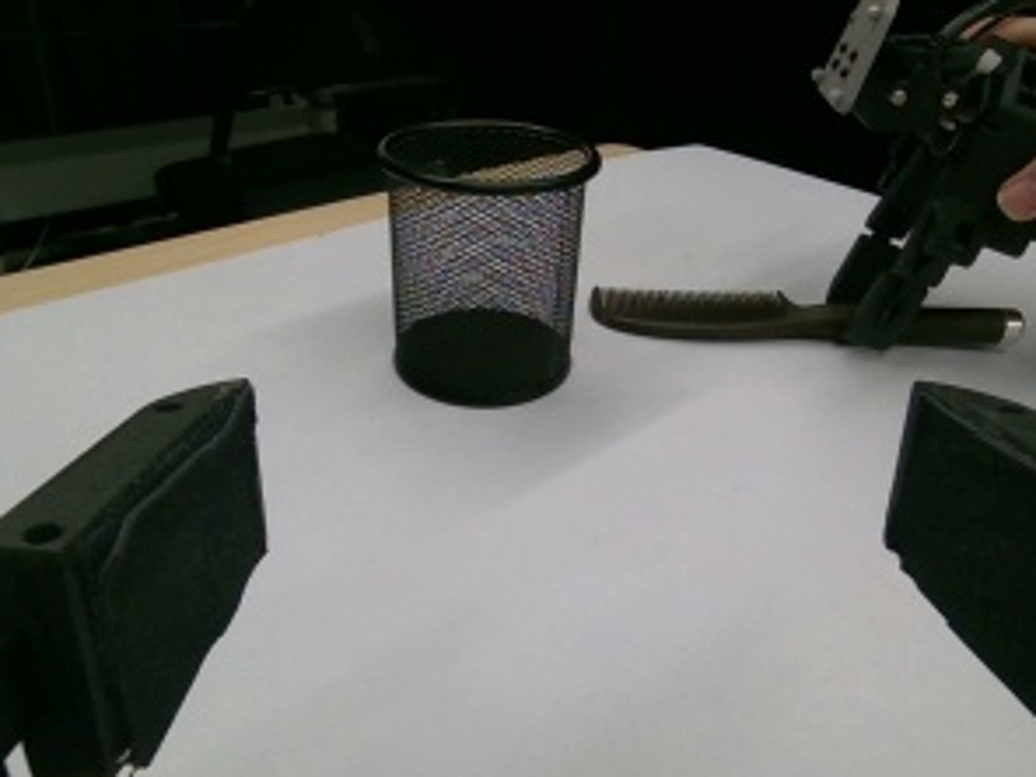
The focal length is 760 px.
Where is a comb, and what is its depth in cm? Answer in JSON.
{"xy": [698, 309], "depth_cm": 39.1}
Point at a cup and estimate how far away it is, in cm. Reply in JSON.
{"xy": [488, 264], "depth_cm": 29.3}
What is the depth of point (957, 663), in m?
0.231
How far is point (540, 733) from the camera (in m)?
0.205
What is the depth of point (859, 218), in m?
0.558
